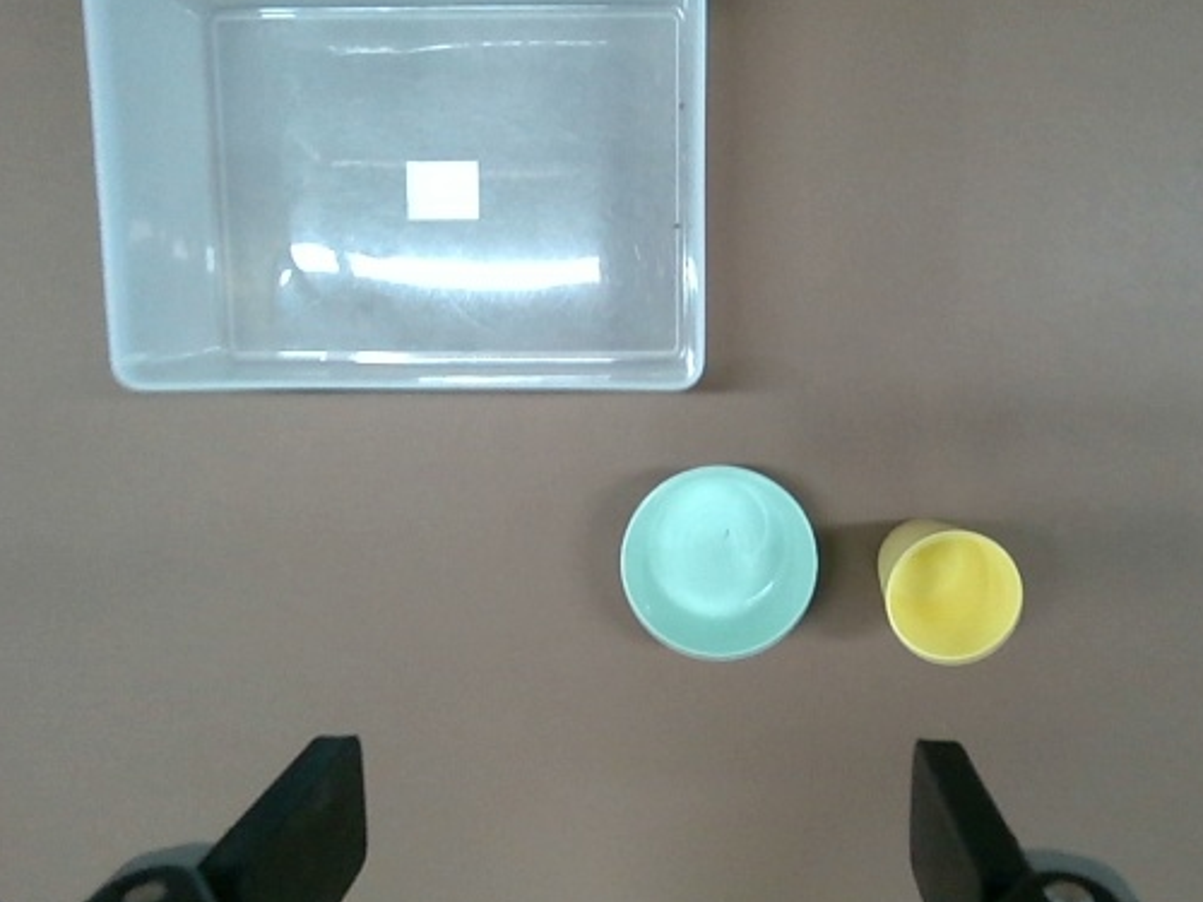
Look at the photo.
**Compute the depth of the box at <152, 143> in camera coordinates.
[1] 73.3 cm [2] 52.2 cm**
[2] 52.2 cm

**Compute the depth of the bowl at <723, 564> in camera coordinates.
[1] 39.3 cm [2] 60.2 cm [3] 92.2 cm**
[2] 60.2 cm

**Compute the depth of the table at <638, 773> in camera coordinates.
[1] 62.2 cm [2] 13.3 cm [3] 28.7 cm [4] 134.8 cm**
[1] 62.2 cm

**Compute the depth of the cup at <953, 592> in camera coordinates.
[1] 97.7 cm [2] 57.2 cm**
[2] 57.2 cm

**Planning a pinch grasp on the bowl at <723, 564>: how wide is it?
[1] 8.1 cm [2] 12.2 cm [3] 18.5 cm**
[2] 12.2 cm

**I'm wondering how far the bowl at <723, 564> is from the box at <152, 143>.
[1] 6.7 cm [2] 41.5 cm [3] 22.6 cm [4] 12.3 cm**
[2] 41.5 cm

